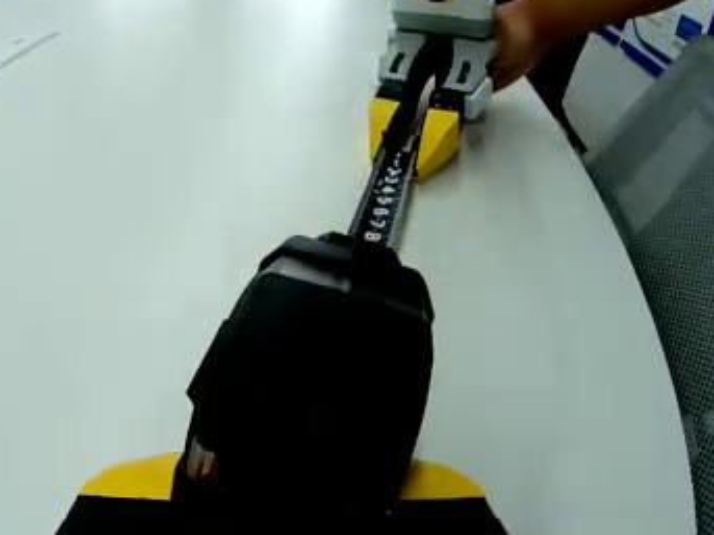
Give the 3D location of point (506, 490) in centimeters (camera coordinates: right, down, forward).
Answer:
(6.0, 8.5, 14.7)

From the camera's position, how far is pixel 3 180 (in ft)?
0.639

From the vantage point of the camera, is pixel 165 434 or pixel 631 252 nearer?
pixel 165 434

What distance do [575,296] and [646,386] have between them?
6.8cm

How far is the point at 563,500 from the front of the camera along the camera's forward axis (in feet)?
0.483

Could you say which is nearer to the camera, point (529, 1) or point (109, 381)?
point (109, 381)

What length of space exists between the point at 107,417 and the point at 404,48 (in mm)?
304

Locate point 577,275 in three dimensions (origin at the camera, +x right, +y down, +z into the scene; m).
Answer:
(0.137, 0.005, 0.247)

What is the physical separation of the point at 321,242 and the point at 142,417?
0.098 metres

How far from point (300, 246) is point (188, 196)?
153 mm

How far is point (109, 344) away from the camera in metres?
0.150

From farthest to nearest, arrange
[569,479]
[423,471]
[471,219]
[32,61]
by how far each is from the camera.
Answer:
[32,61] > [471,219] > [569,479] > [423,471]

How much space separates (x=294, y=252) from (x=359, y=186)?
17.4 centimetres

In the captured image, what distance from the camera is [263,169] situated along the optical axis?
9.75 inches

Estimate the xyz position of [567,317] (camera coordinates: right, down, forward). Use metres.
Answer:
(0.115, 0.027, 0.220)

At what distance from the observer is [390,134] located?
10.60 inches

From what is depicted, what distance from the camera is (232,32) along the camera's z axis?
417 mm

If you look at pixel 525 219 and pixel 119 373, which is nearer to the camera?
pixel 119 373

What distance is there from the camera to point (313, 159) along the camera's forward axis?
0.266m

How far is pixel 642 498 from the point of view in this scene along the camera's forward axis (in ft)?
0.499

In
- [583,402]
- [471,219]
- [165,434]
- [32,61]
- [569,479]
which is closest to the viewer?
[165,434]

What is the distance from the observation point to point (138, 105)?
275 mm

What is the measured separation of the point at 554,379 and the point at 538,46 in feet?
0.986
